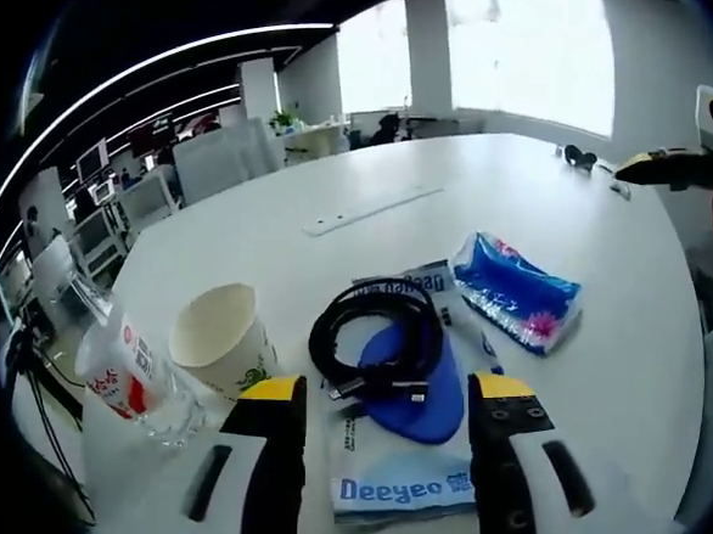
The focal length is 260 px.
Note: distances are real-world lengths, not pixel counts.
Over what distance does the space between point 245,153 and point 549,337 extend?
1197 millimetres

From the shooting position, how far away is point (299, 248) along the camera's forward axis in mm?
367

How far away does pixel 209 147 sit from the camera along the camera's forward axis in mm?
893

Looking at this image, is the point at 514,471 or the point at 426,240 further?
the point at 426,240

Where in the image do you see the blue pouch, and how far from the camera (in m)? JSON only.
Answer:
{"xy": [432, 412], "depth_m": 0.144}

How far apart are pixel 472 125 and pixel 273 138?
7.463ft

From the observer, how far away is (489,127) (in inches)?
80.46

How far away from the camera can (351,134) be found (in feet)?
7.756

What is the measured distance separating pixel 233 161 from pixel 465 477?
47.52 inches

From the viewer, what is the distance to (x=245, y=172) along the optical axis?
1.013m

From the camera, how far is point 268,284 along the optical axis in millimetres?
306

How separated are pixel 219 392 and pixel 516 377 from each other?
0.705ft

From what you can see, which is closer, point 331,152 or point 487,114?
point 487,114

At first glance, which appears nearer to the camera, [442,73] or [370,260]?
[370,260]

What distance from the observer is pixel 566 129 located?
4.604ft

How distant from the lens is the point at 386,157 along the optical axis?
804mm

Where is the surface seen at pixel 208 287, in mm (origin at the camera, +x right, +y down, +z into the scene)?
(-208, 28, 317)

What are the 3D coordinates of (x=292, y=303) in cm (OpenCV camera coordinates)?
(-6.9, 3.9, 27.2)
